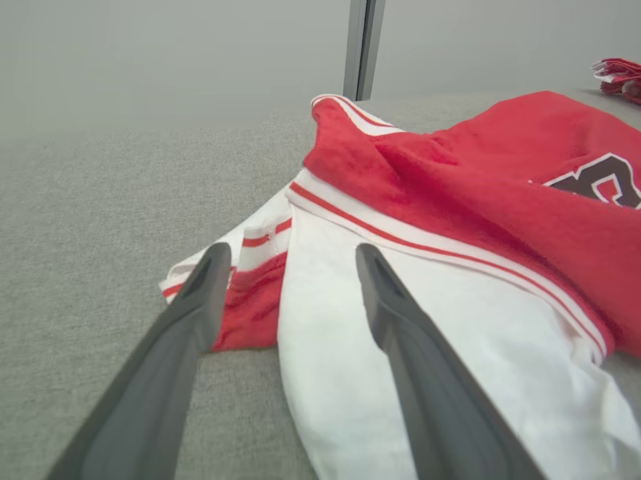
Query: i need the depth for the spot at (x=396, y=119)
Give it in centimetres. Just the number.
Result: 33.3
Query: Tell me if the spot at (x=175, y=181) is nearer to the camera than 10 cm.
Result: No
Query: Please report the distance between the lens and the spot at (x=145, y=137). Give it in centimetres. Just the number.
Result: 30.2
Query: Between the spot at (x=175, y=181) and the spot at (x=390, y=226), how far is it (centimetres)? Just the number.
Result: 16.1
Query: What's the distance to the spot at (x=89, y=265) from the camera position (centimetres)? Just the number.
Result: 17.5
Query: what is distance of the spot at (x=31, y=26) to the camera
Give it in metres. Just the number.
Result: 0.457
